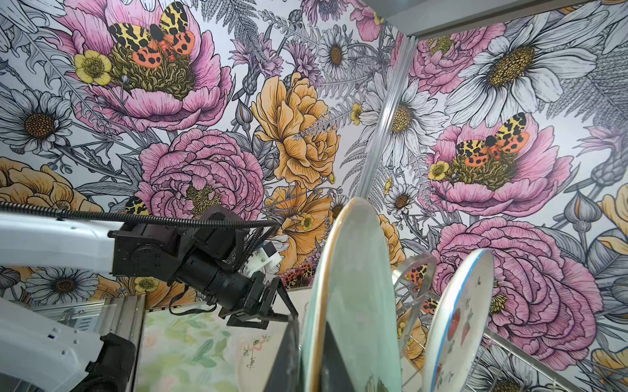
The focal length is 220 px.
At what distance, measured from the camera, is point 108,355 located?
13.50 inches

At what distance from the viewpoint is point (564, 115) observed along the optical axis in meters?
0.486

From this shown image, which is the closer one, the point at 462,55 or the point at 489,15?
the point at 489,15

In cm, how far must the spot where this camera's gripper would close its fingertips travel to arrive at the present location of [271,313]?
28.1

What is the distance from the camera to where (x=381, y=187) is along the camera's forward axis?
882 millimetres

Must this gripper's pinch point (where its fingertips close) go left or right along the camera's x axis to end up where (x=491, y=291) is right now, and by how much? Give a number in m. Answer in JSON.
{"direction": "right", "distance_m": 0.285}

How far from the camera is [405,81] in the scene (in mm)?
821

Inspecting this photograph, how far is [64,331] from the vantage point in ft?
1.068

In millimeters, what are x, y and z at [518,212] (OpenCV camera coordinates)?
(512, 10, 534)

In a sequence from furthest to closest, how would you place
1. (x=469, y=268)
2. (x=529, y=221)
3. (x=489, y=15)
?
(x=489, y=15)
(x=529, y=221)
(x=469, y=268)

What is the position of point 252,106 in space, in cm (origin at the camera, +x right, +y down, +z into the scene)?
(-15.8, -26.8, 62.7)

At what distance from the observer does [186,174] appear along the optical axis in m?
0.605

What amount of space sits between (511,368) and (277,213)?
2.388 ft

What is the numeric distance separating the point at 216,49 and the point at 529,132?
0.785 metres

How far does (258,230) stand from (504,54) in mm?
762

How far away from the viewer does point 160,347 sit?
0.533 m

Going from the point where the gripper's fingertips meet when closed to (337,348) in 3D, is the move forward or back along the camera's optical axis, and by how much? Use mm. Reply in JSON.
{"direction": "back", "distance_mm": 22}

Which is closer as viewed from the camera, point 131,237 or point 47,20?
point 131,237

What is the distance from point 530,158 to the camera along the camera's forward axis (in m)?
0.525

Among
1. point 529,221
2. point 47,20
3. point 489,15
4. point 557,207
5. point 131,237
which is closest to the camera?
point 131,237

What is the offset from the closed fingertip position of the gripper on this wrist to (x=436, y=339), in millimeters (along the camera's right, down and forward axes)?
(127, 70, 121)

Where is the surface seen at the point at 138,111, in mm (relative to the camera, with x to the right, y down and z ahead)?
(-395, -212, 514)

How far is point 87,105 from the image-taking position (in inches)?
18.56

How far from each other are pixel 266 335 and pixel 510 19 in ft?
3.376

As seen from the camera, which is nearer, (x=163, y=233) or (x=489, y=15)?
(x=163, y=233)

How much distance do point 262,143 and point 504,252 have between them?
0.704m

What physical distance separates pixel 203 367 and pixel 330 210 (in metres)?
0.613
